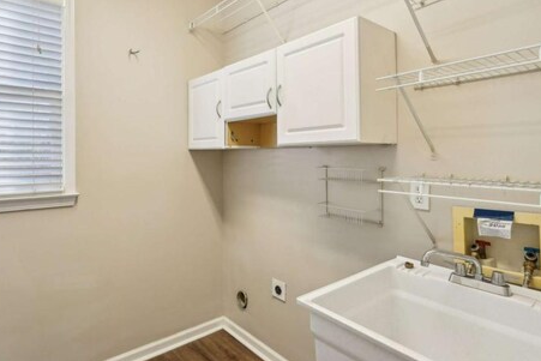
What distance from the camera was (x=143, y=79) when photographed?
2176mm

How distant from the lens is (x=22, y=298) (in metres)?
1.76

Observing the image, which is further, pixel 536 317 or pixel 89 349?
pixel 89 349

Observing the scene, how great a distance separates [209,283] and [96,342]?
882mm

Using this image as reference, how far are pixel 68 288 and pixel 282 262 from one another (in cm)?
134

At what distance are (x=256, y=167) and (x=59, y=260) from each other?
4.57 ft

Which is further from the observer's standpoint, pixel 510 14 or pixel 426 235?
pixel 426 235

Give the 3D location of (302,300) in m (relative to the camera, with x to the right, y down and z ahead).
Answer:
(0.10, 0.42, 1.22)

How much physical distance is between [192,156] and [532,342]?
80.7 inches

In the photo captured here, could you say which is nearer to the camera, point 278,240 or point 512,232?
point 512,232

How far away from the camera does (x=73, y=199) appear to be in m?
1.90

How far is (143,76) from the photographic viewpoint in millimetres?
2176

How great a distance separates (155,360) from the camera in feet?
7.48

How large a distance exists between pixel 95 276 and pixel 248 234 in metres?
1.07

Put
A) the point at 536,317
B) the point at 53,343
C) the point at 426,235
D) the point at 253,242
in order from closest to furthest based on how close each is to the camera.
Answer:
the point at 536,317 → the point at 426,235 → the point at 53,343 → the point at 253,242

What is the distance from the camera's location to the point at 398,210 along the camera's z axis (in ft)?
5.50

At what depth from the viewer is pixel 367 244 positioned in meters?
1.81

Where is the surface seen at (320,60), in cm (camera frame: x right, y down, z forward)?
(22, -56, 153)

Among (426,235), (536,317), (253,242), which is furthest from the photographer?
(253,242)

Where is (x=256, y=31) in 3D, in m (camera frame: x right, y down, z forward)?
(-0.11, -1.08, 2.33)

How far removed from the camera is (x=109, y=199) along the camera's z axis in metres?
2.07

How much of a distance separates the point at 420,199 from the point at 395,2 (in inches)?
36.3

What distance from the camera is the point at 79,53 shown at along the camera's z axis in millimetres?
1870
